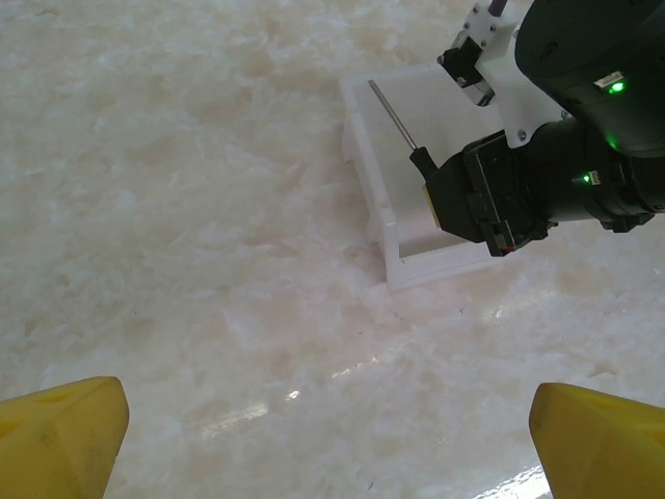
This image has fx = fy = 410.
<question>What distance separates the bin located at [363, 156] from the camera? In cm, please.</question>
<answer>32.9 centimetres</answer>
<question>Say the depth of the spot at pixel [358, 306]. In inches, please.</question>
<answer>14.5 inches</answer>
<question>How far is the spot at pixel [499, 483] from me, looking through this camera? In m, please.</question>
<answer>0.324 metres</answer>
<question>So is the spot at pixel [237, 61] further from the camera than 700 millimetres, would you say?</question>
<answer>No</answer>
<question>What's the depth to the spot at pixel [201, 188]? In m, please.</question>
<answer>0.402 metres</answer>
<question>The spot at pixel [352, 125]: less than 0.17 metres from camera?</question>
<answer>No</answer>
